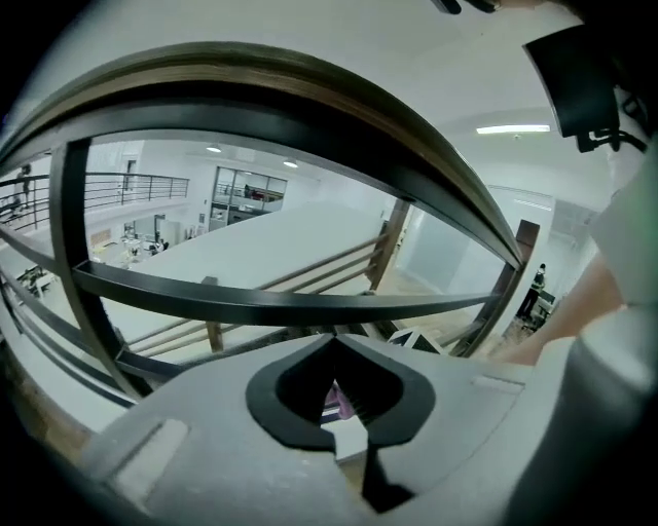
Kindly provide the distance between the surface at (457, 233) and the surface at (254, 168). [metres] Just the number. 7.65
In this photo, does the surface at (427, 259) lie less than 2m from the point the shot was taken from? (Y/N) N
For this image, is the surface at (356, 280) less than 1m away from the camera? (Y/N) N
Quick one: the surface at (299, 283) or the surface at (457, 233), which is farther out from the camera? surface at (457, 233)
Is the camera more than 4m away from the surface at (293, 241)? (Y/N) N
